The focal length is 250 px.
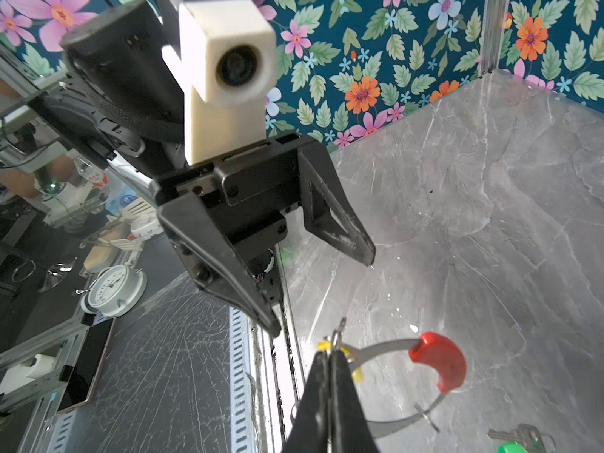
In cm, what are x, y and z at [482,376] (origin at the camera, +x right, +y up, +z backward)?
(23.8, -18.5, -31.8)

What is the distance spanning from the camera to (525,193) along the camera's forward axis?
0.42 m

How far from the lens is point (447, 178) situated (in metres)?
0.51

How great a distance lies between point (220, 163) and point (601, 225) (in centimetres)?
54.7

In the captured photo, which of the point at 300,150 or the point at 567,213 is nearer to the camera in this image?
the point at 300,150

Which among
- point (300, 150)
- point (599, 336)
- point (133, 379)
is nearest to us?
point (300, 150)

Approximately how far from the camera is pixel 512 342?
0.32 meters

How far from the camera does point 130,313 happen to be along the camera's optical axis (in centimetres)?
65.5

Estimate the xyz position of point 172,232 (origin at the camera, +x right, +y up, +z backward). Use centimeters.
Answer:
(-6.5, -0.3, -13.8)

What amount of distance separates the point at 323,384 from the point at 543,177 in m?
0.58

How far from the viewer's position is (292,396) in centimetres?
40.5

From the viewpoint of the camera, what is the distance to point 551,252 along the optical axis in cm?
35.6

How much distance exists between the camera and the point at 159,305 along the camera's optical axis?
24.85 inches

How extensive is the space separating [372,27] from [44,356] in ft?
3.51

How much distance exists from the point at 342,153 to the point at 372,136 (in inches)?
3.71

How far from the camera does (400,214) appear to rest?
0.51 meters

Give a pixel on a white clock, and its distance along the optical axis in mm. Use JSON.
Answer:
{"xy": [115, 290], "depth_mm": 652}

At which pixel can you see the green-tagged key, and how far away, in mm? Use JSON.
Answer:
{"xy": [515, 437], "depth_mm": 276}

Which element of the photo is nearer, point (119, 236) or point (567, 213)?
point (567, 213)
